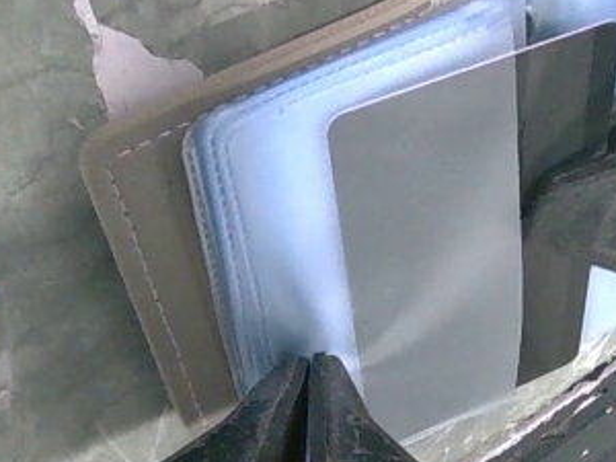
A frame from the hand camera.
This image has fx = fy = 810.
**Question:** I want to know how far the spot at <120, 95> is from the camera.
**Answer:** In this image, the depth of the spot at <120, 95> is roughly 113 mm.

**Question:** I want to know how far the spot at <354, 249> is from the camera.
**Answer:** In this image, the depth of the spot at <354, 249> is roughly 135 mm.

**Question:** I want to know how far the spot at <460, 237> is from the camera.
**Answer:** In this image, the depth of the spot at <460, 237> is roughly 143 mm.

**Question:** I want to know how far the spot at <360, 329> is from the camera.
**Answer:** In this image, the depth of the spot at <360, 329> is roughly 146 mm.

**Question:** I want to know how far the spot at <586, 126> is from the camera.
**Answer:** In this image, the depth of the spot at <586, 126> is roughly 141 mm.

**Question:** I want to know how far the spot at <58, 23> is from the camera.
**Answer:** In this image, the depth of the spot at <58, 23> is roughly 104 mm.

